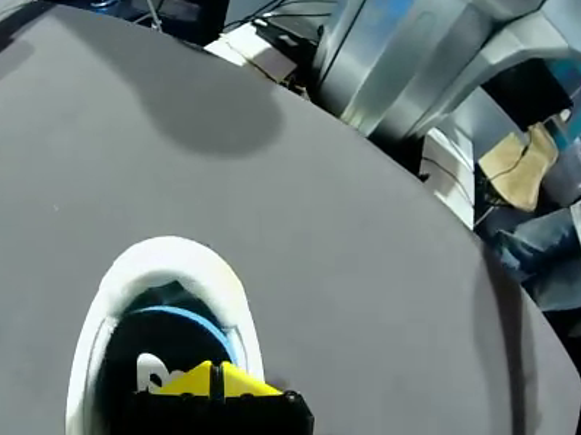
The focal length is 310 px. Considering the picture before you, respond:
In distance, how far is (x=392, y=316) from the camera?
0.249 m

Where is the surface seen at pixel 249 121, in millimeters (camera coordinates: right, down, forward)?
(-37, -95, 291)

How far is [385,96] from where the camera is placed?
57.2cm

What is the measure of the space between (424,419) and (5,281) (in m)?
0.366

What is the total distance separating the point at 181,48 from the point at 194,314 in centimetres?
33.6

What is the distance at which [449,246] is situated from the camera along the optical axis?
1.048 feet

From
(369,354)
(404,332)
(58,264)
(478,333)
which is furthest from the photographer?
(478,333)

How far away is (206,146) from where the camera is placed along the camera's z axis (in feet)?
0.851

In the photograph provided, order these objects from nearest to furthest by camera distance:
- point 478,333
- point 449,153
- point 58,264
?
point 58,264
point 478,333
point 449,153

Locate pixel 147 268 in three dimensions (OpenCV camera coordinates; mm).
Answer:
(-44, 16, 88)

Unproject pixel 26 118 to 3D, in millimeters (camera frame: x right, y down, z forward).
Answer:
(-247, -109, 208)

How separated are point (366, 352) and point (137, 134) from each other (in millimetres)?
267

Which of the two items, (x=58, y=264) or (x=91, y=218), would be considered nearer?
(x=58, y=264)

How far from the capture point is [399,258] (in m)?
0.281

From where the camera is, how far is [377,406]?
208 mm

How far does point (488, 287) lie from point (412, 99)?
1.325ft

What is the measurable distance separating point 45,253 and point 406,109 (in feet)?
2.149

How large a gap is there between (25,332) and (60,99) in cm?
22.8

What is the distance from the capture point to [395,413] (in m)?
0.210

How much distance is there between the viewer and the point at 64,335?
15.1 cm

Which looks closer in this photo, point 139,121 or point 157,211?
point 157,211

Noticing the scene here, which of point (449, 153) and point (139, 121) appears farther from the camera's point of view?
point (449, 153)

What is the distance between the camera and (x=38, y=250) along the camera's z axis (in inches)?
6.56
